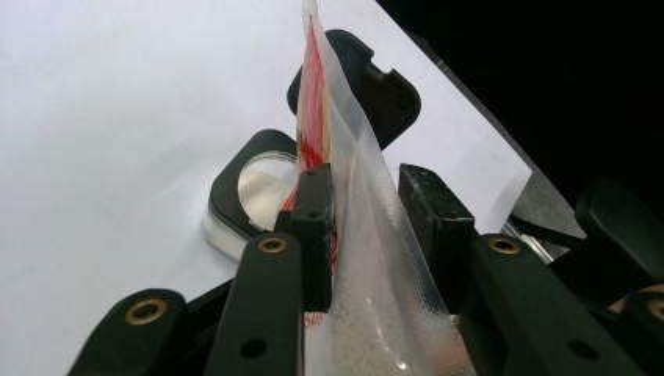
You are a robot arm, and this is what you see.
Say which is more distant from the camera: the spot at pixel (177, 206) or the spot at pixel (55, 328).
the spot at pixel (177, 206)

Say which is more distant from the camera: the spot at pixel (433, 119) or the spot at pixel (544, 226).
the spot at pixel (544, 226)

Say which is more distant from the camera: the spot at pixel (550, 210) or the spot at pixel (52, 61).
the spot at pixel (550, 210)

